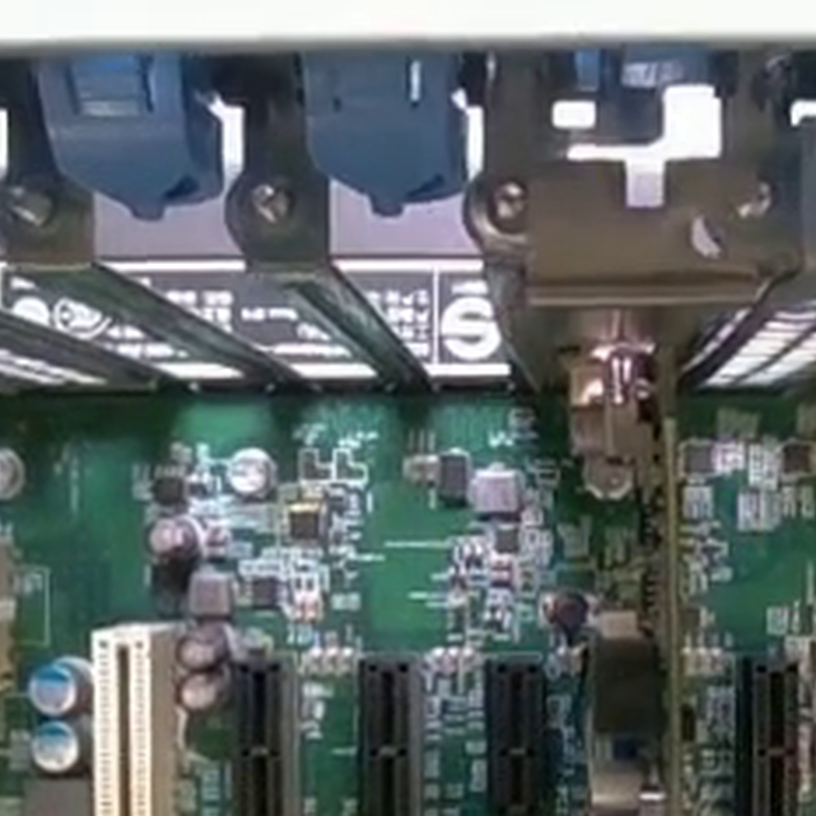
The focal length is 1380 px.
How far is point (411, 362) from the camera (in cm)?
20.0
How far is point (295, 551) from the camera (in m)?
0.226
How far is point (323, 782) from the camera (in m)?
0.227
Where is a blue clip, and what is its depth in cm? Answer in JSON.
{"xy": [131, 127], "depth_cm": 10.5}
